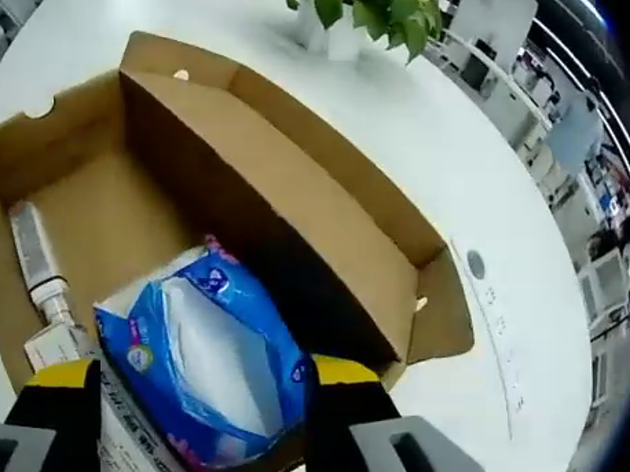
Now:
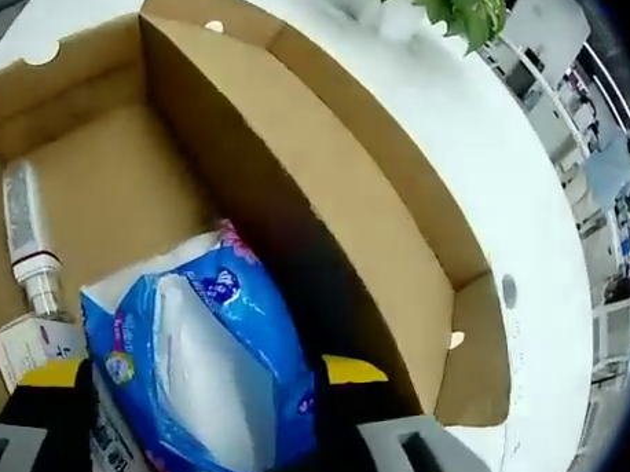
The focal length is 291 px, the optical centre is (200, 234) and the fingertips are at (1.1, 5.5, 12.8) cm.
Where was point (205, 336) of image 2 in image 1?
[207, 320]
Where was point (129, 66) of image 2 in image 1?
[114, 115]
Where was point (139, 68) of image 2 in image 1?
[121, 115]
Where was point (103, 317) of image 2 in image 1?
[118, 321]
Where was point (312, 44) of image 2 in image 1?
[267, 82]
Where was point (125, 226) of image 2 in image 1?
[123, 250]
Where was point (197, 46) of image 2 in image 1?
[172, 96]
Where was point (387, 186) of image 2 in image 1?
[346, 196]
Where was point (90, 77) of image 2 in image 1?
[81, 126]
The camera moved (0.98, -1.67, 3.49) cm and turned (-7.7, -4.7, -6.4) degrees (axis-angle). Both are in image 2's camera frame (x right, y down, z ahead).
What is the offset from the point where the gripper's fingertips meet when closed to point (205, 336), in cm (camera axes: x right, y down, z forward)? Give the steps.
Match in image 1: (207, 320)
Lens distortion: small
Corrected for the turn = (207, 320) rotated by (7.7, 4.7, 6.4) degrees = (223, 281)
Shift in y = 281 − 336 = -55 px
Pixels from centre = 281 − 234 = 47 px
Depth = (focal length × move down − pixels from centre × move ahead) / shift = (291 × (-1.67) − 47 × 3.49) / (-55) = (-485.97 − 164.03) / (-55) = -650 / (-55) = 11.8 cm
Right of the camera ≈ 0.2 cm
Down from the camera ≈ 4.3 cm
Offset = (right, down, depth) − fingertips = (0.2, 4.3, 11.8) − (1.1, 5.5, 12.8) = (-0.9, -1.2, -1.0) cm
Between the fingers? maybe
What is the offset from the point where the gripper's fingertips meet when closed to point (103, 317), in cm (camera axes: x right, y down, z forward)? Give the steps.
Match in image 1: (118, 321)
Lens distortion: small
Corrected for the turn = (118, 321) rotated by (7.7, 4.7, 6.4) degrees = (139, 271)
Shift in y = 271 − 317 = -46 px
Pixels from centre = 271 − 234 = 37 px
Depth = (focal length × move down − pixels from centre × move ahead) / shift = (291 × (-1.67) − 37 × 3.49) / (-46) = (-485.97 − 129.13) / (-46) = -615.1 / (-46) = 13.4 cm
Right of the camera ≈ -4.8 cm
Down from the camera ≈ 4.1 cm
Offset = (right, down, depth) − fingertips = (-4.8, 4.1, 13.4) − (1.1, 5.5, 12.8) = (-5.9, -1.4, 0.6) cm
Between the fingers? no
